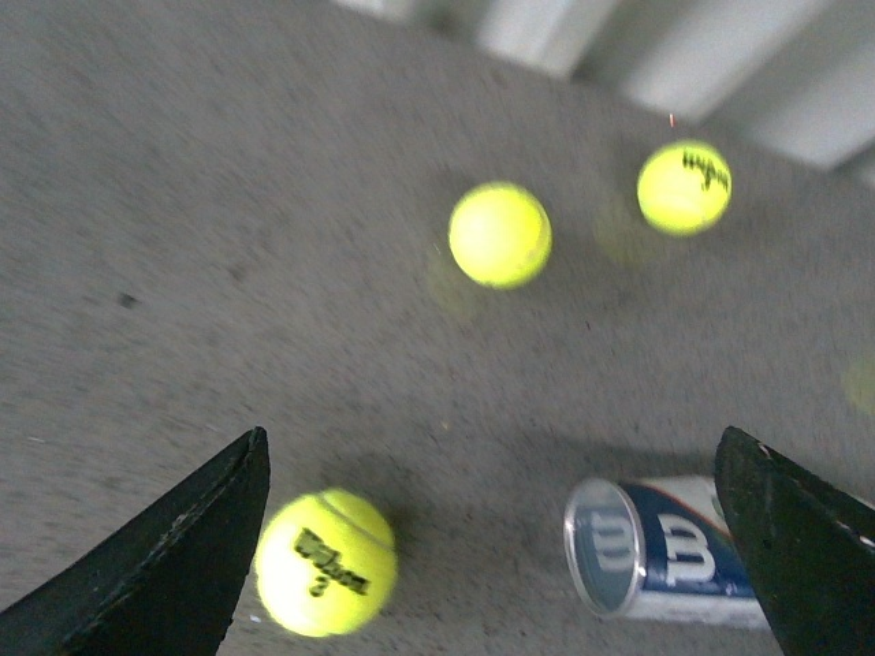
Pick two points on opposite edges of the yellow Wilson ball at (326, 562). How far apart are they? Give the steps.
Physical size ≈ 7.1 cm
Edges: (256, 572), (394, 553)
Size in pixels = √((394 − 256)² + (572 − 553)²) = 139 px
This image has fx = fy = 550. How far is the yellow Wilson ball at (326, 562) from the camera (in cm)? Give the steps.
Depth = focal length × physical size ÷ size in pixels = 550 × 7.1 ÷ 139 = 28.1 cm
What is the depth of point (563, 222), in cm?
46.6
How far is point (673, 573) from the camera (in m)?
0.29
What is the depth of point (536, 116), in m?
0.50
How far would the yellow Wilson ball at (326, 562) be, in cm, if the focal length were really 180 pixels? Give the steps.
Depth = focal length × physical size ÷ size in pixels = 180 × 7.1 ÷ 139 = 9.2 cm
